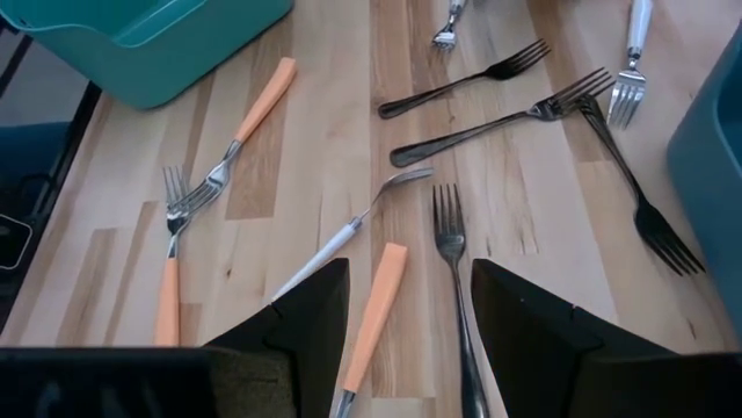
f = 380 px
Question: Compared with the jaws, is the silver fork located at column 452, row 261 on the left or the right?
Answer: It's right for the silver fork located at column 452, row 261.

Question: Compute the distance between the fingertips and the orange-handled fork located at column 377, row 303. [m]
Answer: Looks like 0.178 m.

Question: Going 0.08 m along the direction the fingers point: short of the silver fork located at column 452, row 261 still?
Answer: yes

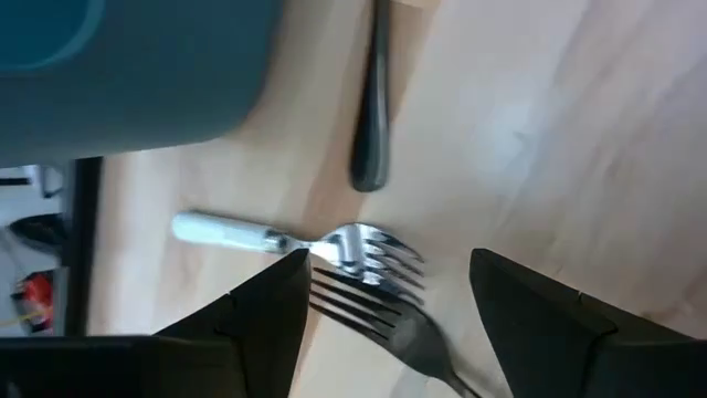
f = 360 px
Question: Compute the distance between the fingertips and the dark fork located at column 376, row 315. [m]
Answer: Looks like 0.047 m.

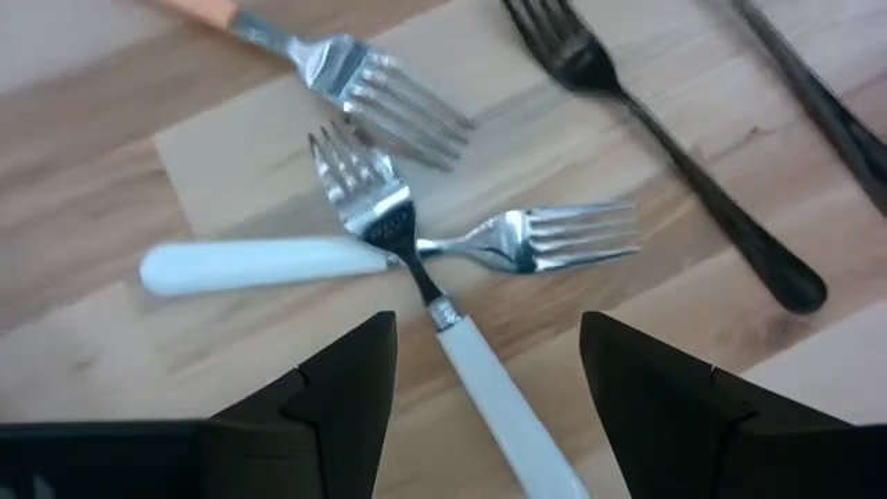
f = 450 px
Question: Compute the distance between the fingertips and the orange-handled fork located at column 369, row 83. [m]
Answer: Looks like 0.104 m.

